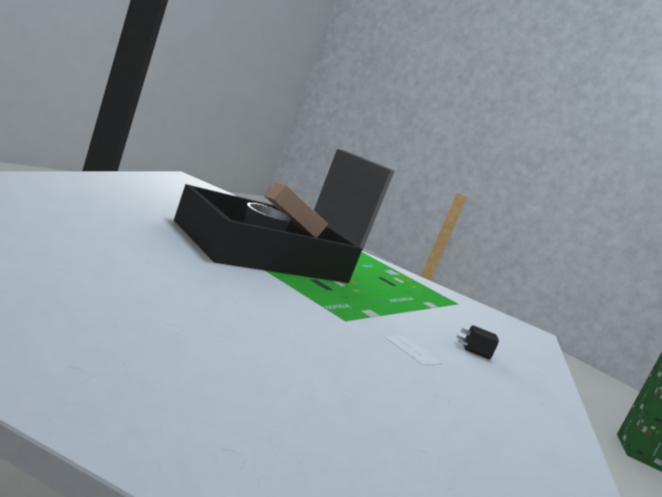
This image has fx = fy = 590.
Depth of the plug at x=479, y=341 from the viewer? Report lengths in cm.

101.5

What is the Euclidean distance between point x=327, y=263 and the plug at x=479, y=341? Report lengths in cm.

31.0

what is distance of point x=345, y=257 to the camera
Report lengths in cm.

112.5

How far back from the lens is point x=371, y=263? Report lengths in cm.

139.9

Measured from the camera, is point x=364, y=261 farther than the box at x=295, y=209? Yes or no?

Yes

